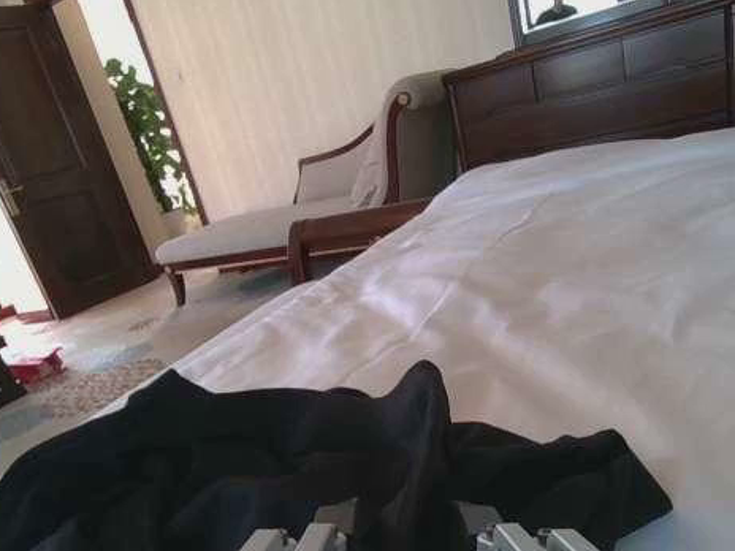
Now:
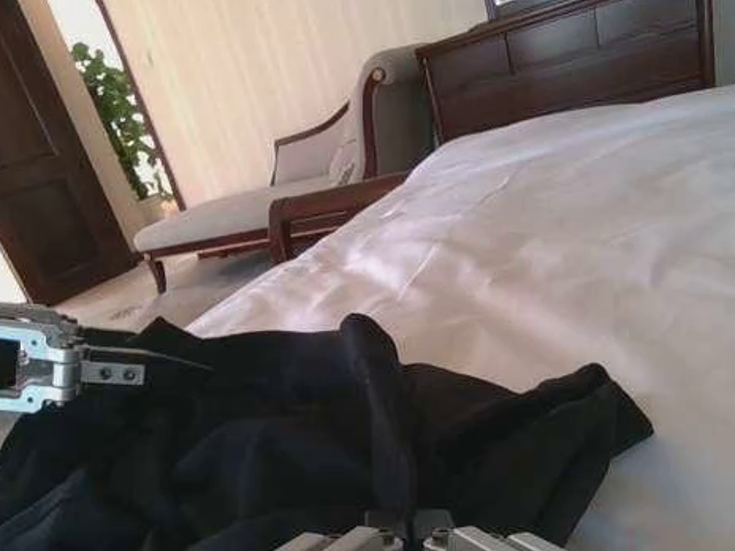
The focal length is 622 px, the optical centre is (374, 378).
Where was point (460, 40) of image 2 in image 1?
[487, 67]
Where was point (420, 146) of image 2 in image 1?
[443, 171]
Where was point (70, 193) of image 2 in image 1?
[96, 205]
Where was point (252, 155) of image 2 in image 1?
[276, 173]
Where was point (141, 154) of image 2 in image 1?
[168, 168]
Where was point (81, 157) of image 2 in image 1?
[109, 170]
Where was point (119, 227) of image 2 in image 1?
[142, 239]
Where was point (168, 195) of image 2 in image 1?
[192, 209]
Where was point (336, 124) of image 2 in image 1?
[360, 146]
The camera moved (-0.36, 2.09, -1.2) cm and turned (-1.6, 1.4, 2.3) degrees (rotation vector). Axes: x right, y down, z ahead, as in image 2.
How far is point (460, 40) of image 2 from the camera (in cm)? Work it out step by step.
In image 1: (487, 67)
Lens distortion: small
Without the rotation = (487, 67) rotated by (1.6, -1.4, -2.3) degrees = (460, 42)
Disparity in y = 42 - 40 = 2 px, too small to triangulate
Depth by eye ≈ 263.4 cm
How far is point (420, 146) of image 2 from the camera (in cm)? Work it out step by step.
In image 1: (443, 171)
Lens distortion: small
Without the rotation = (443, 171) rotated by (1.6, -1.4, -2.3) degrees = (419, 150)
Disparity in y = 150 - 146 = 4 px, too small to triangulate
Depth by eye ≈ 311.3 cm
